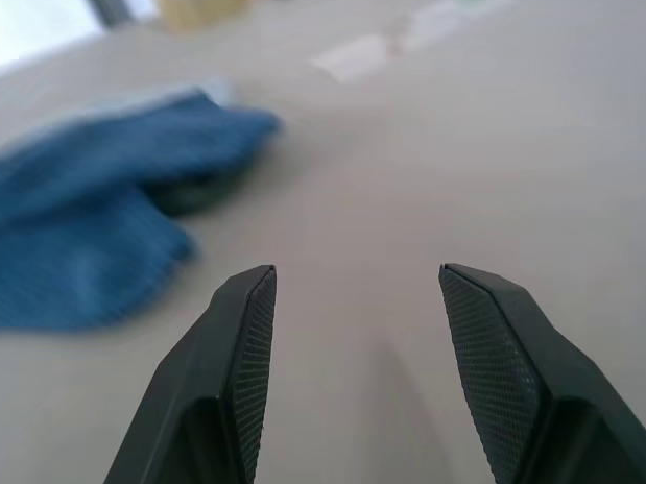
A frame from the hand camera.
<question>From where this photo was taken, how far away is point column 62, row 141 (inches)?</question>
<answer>8.0 inches</answer>
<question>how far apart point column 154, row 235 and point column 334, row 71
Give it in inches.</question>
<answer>6.4 inches</answer>
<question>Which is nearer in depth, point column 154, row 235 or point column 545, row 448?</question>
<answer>point column 545, row 448</answer>
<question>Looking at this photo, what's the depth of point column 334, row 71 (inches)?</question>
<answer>10.4 inches</answer>
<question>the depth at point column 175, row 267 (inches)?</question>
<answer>6.3 inches</answer>
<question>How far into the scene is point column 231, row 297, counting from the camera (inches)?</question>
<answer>3.0 inches</answer>
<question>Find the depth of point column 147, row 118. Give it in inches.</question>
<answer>8.8 inches</answer>
